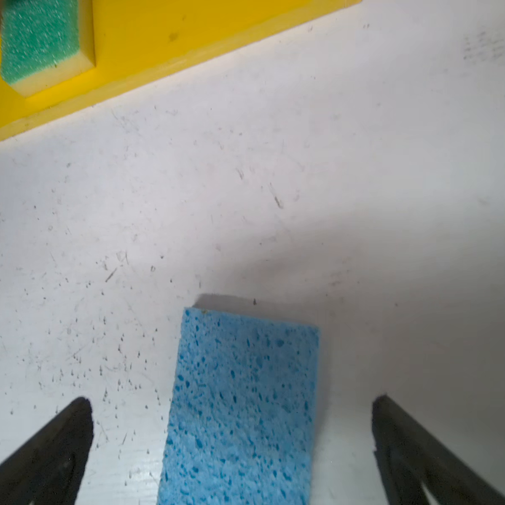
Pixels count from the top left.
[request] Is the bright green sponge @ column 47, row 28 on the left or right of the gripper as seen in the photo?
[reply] Confirmed: left.
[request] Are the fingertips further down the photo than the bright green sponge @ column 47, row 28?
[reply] Yes.
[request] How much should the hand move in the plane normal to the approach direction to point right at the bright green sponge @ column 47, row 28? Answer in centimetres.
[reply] Move 13.6 cm to the left and 12.8 cm up.
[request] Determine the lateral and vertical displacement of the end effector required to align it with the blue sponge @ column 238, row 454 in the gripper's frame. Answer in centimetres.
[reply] Aligning the claw with the blue sponge @ column 238, row 454 in the gripper's own frame takes 0.4 cm to the right and 6.1 cm down.
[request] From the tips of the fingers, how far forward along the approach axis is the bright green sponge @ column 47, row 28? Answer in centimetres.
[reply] Around 19.8 cm to go.
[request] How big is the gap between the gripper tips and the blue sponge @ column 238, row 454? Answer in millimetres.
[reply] I'd put it at 65 mm.
